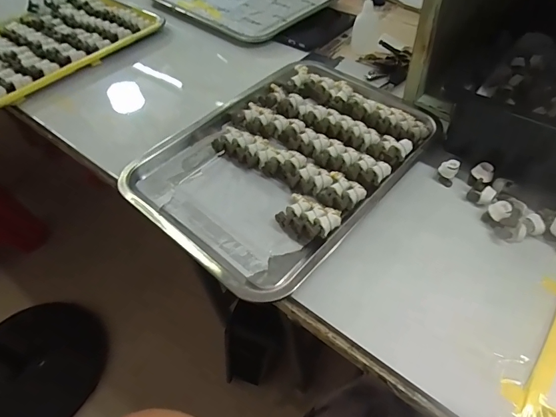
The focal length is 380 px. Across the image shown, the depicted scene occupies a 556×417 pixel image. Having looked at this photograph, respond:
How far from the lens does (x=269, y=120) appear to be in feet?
1.692

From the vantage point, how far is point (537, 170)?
17.94 inches

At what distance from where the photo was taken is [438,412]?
0.990ft

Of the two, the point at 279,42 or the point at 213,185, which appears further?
the point at 279,42

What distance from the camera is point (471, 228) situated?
0.407 metres

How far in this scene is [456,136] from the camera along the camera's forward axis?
1.556 ft

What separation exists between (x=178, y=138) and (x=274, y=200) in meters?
0.157

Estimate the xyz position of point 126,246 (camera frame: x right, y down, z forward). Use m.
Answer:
(-0.631, 0.161, 1.671)

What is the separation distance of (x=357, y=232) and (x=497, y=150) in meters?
0.219

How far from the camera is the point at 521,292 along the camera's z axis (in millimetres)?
351

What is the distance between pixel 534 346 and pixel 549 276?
0.260ft

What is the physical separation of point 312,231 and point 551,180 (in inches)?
12.53

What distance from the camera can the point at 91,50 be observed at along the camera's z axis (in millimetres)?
696

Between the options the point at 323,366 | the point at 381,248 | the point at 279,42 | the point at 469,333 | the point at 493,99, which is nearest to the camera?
the point at 469,333

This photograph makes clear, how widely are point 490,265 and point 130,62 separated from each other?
724 millimetres

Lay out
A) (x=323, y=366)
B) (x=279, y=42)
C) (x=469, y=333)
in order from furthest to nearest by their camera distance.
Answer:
(x=323, y=366)
(x=279, y=42)
(x=469, y=333)

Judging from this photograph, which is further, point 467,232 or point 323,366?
point 323,366

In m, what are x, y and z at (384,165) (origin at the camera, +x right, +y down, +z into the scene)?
(0.127, -0.051, 0.446)

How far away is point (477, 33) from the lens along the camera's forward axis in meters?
0.505

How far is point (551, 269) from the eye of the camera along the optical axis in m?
0.361

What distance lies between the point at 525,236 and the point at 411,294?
13.9cm

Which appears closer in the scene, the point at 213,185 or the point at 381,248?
the point at 381,248

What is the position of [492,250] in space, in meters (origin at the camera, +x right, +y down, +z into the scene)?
(0.226, 0.044, 0.386)
